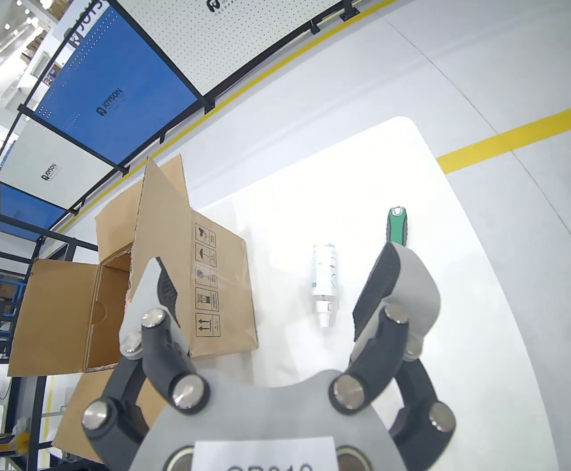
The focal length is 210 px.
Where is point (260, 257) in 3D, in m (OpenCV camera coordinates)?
(-0.036, 0.051, 0.465)

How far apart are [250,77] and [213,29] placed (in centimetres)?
51.0

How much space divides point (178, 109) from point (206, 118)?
0.350 m

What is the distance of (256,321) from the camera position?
0.418 meters

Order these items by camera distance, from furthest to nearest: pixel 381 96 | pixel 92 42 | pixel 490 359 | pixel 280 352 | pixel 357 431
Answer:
pixel 92 42 → pixel 381 96 → pixel 280 352 → pixel 490 359 → pixel 357 431

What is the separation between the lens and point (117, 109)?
212.4 centimetres

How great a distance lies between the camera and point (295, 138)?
1.485 metres

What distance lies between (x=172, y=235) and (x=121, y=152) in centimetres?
303.2

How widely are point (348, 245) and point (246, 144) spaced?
1607 millimetres

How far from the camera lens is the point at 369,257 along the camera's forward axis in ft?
1.160

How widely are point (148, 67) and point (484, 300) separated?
2719 millimetres

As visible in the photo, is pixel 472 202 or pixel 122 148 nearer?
pixel 472 202

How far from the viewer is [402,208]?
33.2 cm

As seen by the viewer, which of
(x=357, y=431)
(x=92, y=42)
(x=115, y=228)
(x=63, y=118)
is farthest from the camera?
(x=63, y=118)

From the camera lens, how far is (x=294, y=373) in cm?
35.1

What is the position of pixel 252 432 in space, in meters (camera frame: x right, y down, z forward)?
(-0.006, 0.048, 0.051)

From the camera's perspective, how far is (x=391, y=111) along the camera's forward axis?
1175 millimetres

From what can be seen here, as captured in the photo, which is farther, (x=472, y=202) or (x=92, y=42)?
(x=92, y=42)

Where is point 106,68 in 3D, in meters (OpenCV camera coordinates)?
(-1.523, -1.507, 1.794)

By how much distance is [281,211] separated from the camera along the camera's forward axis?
47.7 cm

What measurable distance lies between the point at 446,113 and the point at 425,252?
1.149m

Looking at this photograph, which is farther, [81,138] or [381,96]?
[81,138]

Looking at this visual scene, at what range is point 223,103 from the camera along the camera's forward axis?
219.2 centimetres
